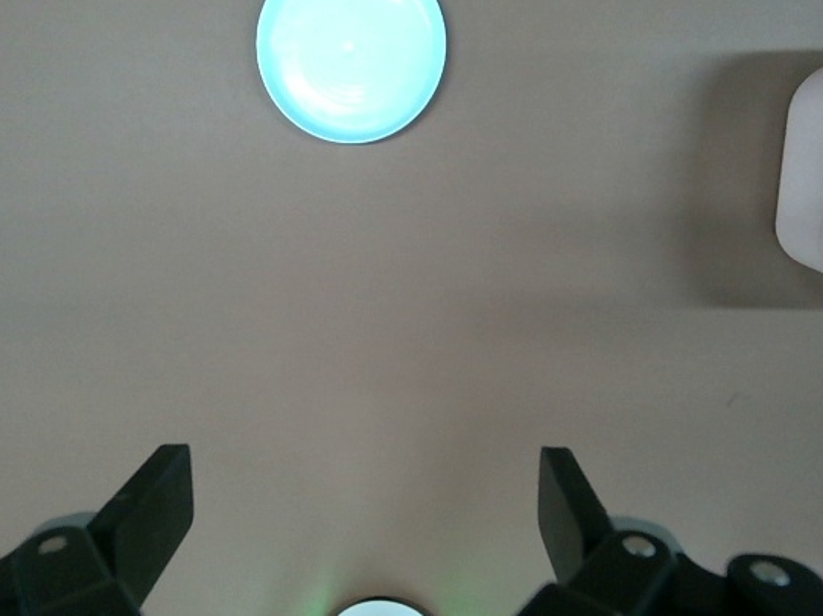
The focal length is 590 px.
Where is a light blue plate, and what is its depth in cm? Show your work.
Location: (352, 41)
Opposite edges: (257, 44), (444, 44)
Apparent span = 444 − 257 = 187 px
True span ≈ 18.3 cm
Depth = focal length × true span / apparent span = 590 × 18.3 / 187 = 57.7 cm
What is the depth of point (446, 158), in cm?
60.2
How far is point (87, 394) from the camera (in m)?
0.67
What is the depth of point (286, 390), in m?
0.66
